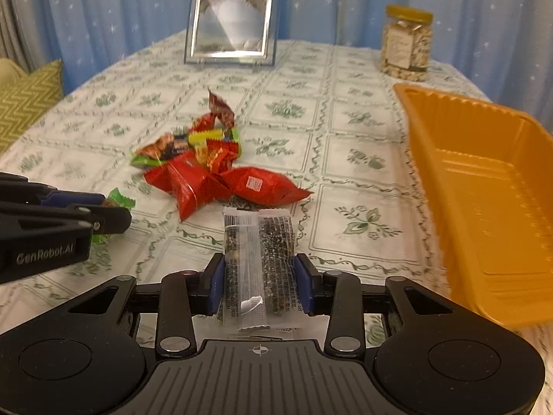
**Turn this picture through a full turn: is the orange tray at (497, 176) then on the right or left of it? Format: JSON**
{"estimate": "right"}

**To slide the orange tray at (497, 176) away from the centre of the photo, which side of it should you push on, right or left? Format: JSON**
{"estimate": "left"}

